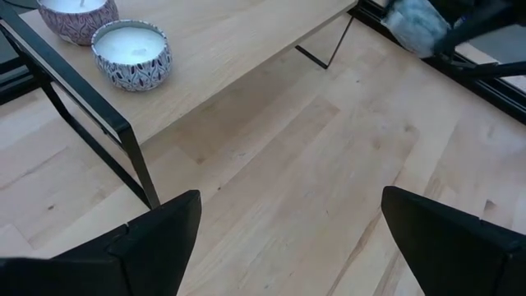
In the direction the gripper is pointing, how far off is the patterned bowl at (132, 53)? About 5.8 inches.
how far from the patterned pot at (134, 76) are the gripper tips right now About 7.1 inches.
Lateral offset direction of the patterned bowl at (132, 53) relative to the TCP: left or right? Left.
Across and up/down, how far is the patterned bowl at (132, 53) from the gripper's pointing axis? Left: 4.9 inches; up: 2.2 inches.
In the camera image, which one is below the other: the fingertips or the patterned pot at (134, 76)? The fingertips.
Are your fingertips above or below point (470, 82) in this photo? Below.
